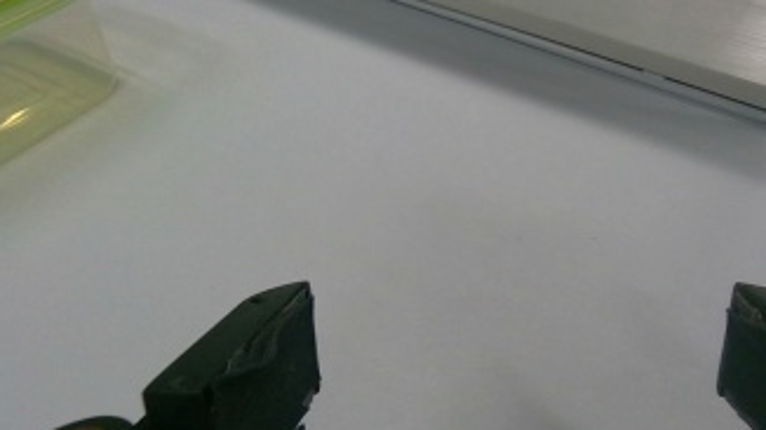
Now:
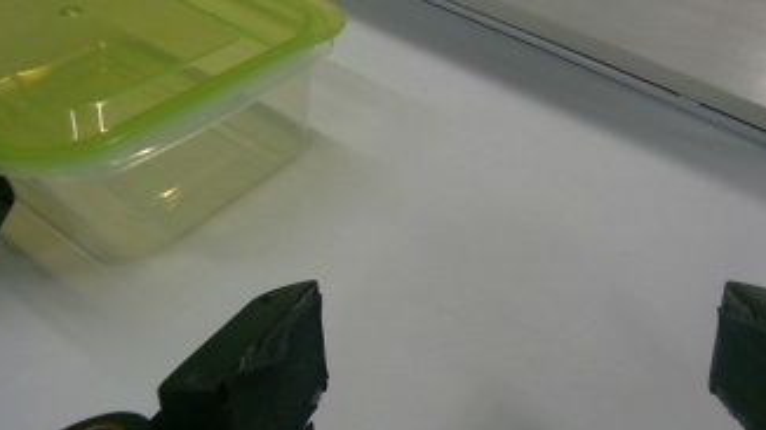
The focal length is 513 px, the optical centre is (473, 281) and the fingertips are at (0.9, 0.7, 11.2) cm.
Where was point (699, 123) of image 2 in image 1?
[665, 97]
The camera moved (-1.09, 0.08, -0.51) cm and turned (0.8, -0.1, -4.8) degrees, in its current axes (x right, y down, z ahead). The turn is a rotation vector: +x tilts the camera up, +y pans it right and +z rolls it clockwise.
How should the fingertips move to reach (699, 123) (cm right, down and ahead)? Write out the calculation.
Same point in image 1: (665, 97)
Lens distortion: small
With the camera's turn undone = (665, 97) rotated by (-0.8, 0.1, 4.8) degrees = (679, 122)
Disparity in x = 679 - 699 = -20 px
Pixels from centre = 679 - 473 = 206 px
Depth = (focal length * move right - pixels from centre * move ahead) / disparity = (513 * (-1.09) - 206 * (-0.51)) / (-20) = (-559.17 - (-105.06)) / (-20) = -454.11 / (-20) = 22.7 cm
Right of the camera = (x - centre x) * depth / focal length = (699 - 473) * 22.7 / 513 = 10.0 cm
Down from the camera = (y - centre y) * depth / focal length = (123 - 281) * 22.7 / 513 = -7.0 cm
From the fingertips = (right, down, depth) - fingertips = (10.0, -7.0, 22.7) - (0.9, 0.7, 11.2) = (9.1, -7.7, 11.5) cm
Between the fingers? no
